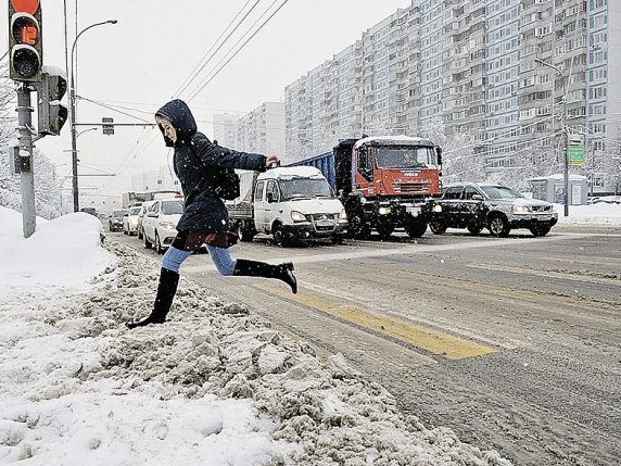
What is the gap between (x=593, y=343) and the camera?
4.26 meters

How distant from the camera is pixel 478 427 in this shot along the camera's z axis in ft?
9.07

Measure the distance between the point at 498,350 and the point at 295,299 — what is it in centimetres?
286

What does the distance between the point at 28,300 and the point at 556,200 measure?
50.7 metres

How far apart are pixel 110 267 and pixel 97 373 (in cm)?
575

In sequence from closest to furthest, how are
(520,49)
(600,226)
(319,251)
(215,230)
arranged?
(215,230) < (319,251) < (600,226) < (520,49)

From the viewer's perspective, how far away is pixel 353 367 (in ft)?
12.1

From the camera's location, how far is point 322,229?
1540cm

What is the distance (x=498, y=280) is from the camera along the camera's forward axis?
25.6ft

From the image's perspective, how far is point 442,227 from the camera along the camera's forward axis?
20812 millimetres

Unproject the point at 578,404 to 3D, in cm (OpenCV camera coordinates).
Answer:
(144, 92, 306)

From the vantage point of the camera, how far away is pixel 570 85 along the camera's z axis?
246 feet

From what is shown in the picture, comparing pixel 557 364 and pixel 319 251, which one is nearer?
pixel 557 364

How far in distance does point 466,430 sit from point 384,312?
2938 mm

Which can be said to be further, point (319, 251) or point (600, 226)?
point (600, 226)

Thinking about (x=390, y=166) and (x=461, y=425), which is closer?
(x=461, y=425)

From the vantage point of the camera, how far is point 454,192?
19.8 metres

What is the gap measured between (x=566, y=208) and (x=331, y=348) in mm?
31889

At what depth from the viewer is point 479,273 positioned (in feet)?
28.4

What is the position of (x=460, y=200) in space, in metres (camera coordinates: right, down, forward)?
(5.13, -1.11, 19.42)

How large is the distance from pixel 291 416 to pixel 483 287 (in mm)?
5121

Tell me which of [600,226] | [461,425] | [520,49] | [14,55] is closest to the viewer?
[461,425]

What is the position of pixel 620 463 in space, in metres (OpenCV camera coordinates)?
(1.30, 0.97, 2.40)
